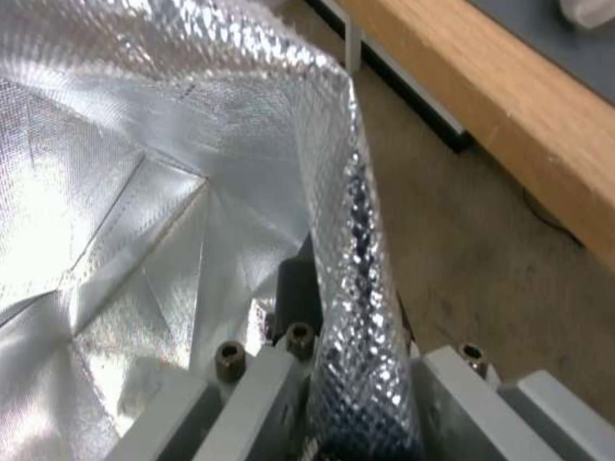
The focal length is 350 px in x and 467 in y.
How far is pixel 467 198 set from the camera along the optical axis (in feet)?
3.357

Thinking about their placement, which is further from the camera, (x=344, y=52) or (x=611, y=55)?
(x=344, y=52)

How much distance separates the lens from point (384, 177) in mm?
1071

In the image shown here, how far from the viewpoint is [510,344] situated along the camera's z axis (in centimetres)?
84.1

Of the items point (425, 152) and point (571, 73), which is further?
point (425, 152)

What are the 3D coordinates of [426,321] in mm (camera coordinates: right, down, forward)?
(289, 167, 871)

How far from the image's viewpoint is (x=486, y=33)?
7.26 inches

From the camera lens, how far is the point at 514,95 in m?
0.164

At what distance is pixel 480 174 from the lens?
3.463 feet

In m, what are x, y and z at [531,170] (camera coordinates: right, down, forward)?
(0.099, -0.020, 0.158)

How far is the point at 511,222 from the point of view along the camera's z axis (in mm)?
983

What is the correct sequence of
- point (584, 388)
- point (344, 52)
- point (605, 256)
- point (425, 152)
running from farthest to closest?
point (344, 52) → point (425, 152) → point (584, 388) → point (605, 256)

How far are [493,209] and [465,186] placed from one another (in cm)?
8.8

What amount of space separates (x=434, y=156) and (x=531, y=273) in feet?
1.173

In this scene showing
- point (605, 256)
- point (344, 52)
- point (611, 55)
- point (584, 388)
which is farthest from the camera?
point (344, 52)

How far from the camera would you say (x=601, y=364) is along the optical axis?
816mm

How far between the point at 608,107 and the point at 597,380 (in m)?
0.876

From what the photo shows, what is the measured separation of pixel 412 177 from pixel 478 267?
0.268m

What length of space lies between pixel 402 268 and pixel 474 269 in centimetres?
18.3

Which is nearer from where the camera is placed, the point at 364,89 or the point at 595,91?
the point at 595,91

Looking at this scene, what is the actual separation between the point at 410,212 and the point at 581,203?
0.884 metres

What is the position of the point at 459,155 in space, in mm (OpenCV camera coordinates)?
(461, -172, 1088)

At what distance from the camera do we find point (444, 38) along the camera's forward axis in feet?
0.605
